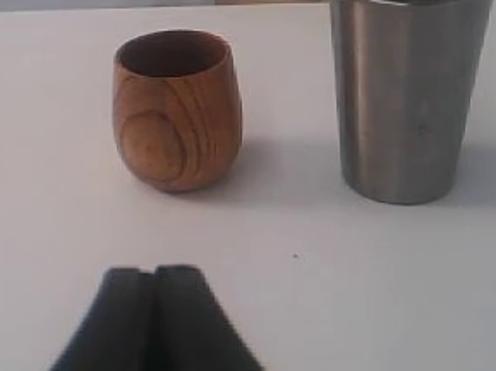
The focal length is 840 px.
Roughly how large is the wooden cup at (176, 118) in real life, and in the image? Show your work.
Physical size ≈ 9.7 cm
Edge pixels: (176, 31), (176, 193)
Size in the image = 193 - 31 = 162 px
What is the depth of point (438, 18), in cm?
37.6
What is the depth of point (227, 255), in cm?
41.6
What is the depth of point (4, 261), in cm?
42.4
